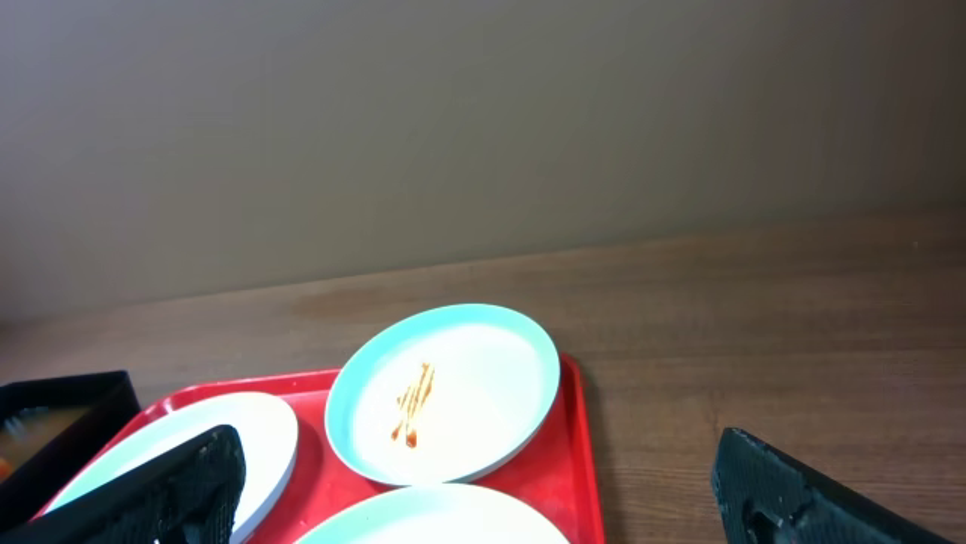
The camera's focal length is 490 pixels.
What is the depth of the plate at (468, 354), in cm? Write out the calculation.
True size ≈ 18.2 cm
Edge pixels: (328, 400), (557, 388)
Apparent size = √((557 − 328)² + (400 − 388)²) = 229 px
Depth = focal length × true size ÷ apparent size = 490 × 18.2 ÷ 229 = 38.9 cm
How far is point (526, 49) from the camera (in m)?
0.53
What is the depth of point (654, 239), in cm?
59.6
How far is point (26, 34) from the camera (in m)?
0.61
